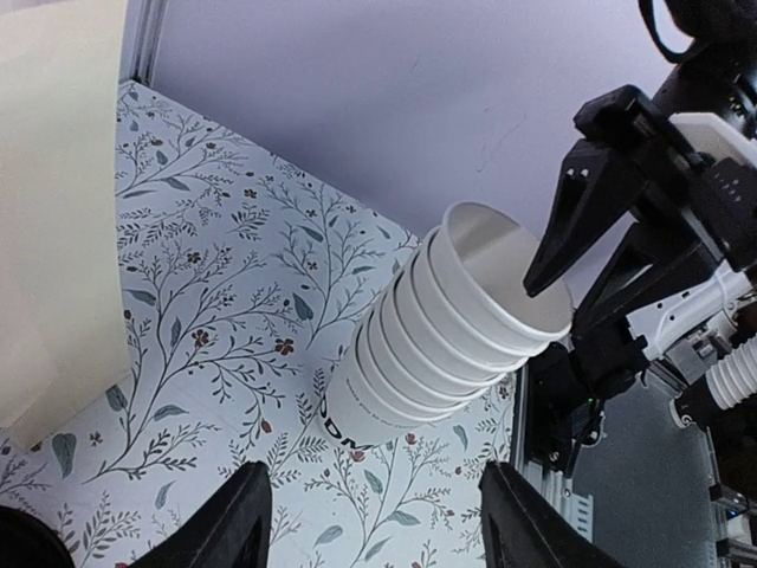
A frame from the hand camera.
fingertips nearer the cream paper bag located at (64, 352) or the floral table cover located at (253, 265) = cream paper bag
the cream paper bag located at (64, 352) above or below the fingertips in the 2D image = above
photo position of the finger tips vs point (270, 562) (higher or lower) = higher
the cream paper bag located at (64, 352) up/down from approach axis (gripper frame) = 2.9 cm down
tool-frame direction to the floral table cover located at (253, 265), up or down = down
